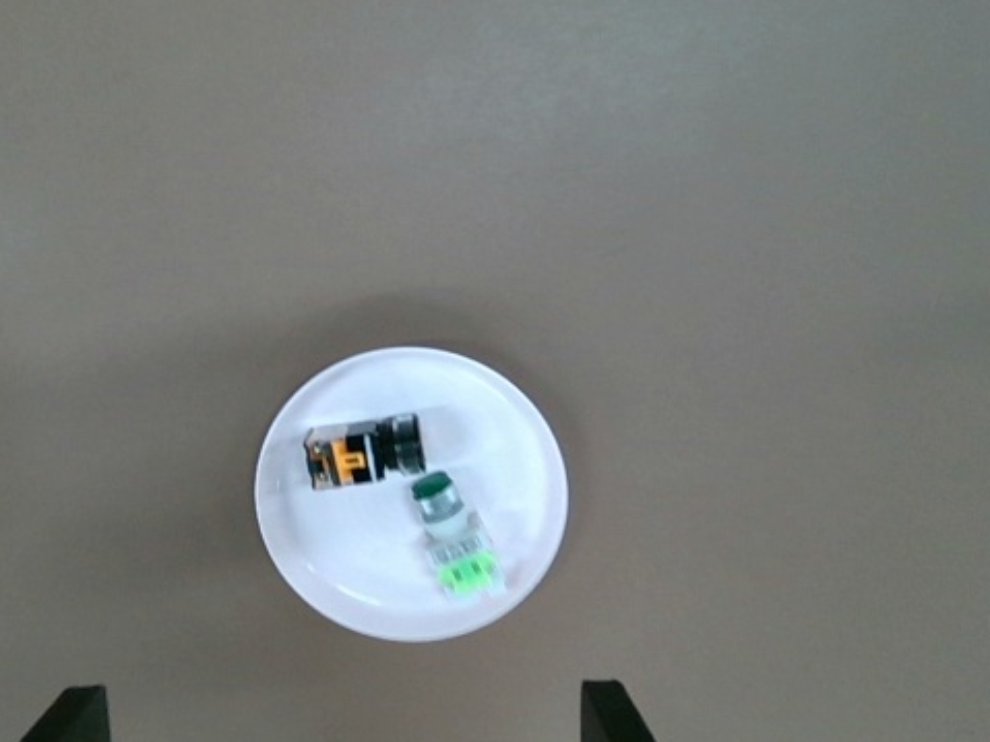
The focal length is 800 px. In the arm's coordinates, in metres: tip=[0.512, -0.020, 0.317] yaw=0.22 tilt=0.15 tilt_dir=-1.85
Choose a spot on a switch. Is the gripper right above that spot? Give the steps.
Switch: at (364, 457)
Where the gripper would land: (410, 379)
Gap right in the picture ~ -0.025 m
Gap up in the picture ~ -0.039 m
Picture right, in the arm's axes = (cos(yaw), sin(yaw)) = (cos(0.22), sin(0.22)) = (0.976, 0.218)
Picture up, in the arm's axes = (-sin(yaw), cos(yaw)) = (-0.218, 0.976)
Move = gap right * picture right + gap up * picture up = -0.025 * (0.976, 0.218) + (-0.039) * (-0.218, 0.976) = (-0.016, -0.044) m
Target = tip + move = (0.512, -0.020) + (-0.016, -0.044) = (0.496, -0.064) m
Length of the move = sqrt((-0.016)**2 + (-0.044)**2) = 0.047 m
Lined up (within 0.02 m)? 0.047 >= 0.02, so no
